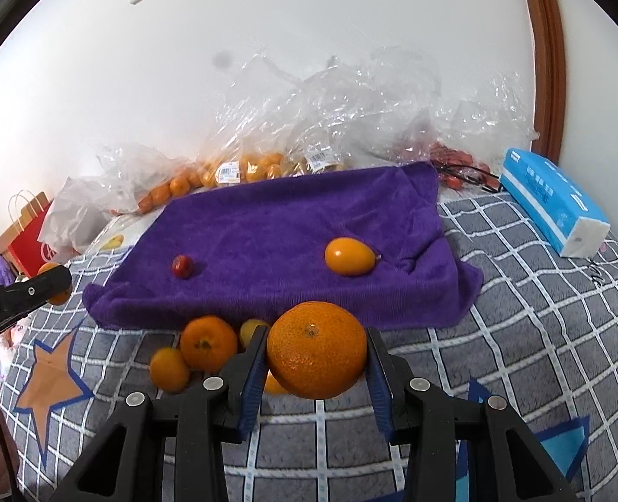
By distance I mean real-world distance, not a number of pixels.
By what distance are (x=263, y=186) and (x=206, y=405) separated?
31.3 centimetres

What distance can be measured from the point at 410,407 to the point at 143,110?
0.653 metres

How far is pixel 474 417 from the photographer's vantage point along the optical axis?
0.056m

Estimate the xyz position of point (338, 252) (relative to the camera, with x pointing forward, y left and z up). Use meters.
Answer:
(0.218, -0.024, -0.001)

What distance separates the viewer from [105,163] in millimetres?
332

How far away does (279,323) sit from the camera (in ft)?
0.340

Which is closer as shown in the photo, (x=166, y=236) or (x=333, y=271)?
(x=333, y=271)

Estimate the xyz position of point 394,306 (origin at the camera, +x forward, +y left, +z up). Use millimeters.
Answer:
(172, -58, -37)

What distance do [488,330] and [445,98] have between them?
44.0 cm

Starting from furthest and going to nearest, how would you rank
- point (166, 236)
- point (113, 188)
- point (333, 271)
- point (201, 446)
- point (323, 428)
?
point (113, 188)
point (166, 236)
point (333, 271)
point (323, 428)
point (201, 446)

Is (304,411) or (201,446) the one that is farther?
(304,411)

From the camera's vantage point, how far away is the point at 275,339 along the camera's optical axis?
0.098 m

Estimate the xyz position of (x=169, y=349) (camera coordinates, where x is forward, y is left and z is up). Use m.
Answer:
(0.168, 0.104, -0.071)

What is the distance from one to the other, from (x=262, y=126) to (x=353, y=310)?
360 mm

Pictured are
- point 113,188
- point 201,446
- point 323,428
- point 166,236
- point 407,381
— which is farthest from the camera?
point 113,188

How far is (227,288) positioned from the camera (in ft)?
0.790

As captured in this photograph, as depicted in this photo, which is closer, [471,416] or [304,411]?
[471,416]

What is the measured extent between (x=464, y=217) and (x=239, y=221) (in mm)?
275

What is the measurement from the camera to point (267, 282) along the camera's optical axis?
0.782 feet

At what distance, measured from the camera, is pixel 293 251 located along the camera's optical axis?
0.267m

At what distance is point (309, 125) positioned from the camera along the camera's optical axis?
0.386 meters

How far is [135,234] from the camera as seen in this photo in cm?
38.3

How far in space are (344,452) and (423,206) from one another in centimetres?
21.3
